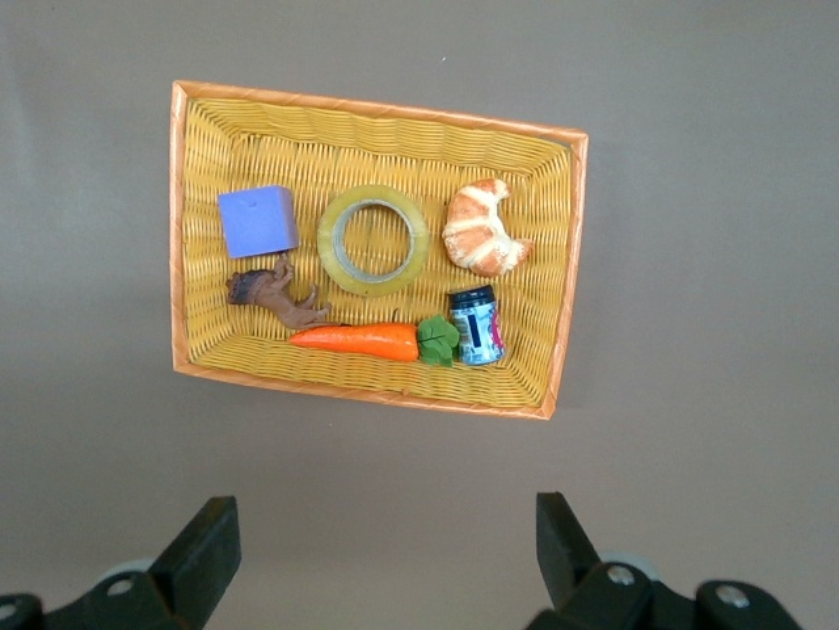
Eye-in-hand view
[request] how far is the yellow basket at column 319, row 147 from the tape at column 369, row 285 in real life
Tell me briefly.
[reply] ~15.1 centimeters
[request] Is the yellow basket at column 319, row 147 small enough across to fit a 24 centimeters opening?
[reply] No
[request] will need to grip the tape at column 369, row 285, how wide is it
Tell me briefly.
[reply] 11.2 centimeters or so.
